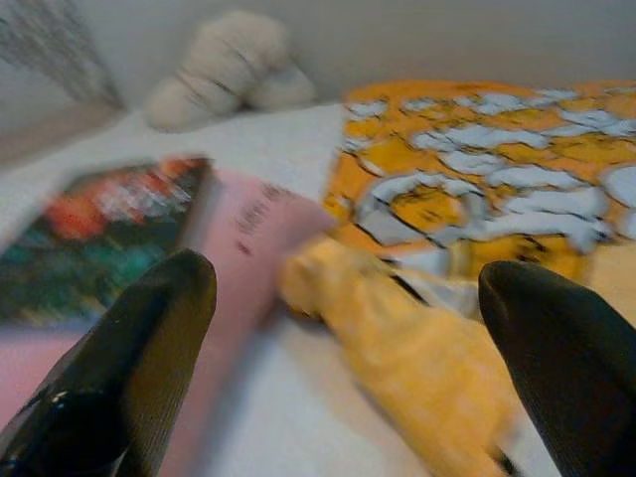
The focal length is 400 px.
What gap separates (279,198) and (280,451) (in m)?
0.223

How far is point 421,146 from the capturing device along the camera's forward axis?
0.732 m

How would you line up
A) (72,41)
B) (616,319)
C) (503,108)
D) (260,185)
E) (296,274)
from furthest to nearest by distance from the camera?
(72,41) > (503,108) > (260,185) > (296,274) > (616,319)

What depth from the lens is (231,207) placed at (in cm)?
35.2

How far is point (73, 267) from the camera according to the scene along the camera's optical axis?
0.271 meters

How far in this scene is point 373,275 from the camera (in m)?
0.326

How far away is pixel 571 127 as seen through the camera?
74.5cm

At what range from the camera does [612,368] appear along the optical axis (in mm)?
61

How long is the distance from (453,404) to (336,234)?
0.908 feet

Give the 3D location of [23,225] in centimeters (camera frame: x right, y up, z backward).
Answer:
(-23.1, 1.0, -32.3)

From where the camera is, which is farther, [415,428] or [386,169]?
[386,169]

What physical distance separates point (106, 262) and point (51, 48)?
3.754 feet

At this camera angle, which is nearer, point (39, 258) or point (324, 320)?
point (39, 258)

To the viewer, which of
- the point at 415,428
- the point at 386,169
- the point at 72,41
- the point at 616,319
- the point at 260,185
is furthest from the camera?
the point at 72,41

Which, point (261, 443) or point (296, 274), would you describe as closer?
point (261, 443)

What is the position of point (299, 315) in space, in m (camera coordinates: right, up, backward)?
(-0.015, -0.072, -0.374)

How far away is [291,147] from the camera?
2.742 ft

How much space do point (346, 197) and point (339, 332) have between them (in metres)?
0.295

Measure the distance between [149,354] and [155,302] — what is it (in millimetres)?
11

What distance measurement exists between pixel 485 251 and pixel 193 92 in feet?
3.010

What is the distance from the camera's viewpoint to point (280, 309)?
38.5 cm

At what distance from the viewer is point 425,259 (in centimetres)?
36.8

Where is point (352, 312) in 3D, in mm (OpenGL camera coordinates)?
(27, -55, -301)
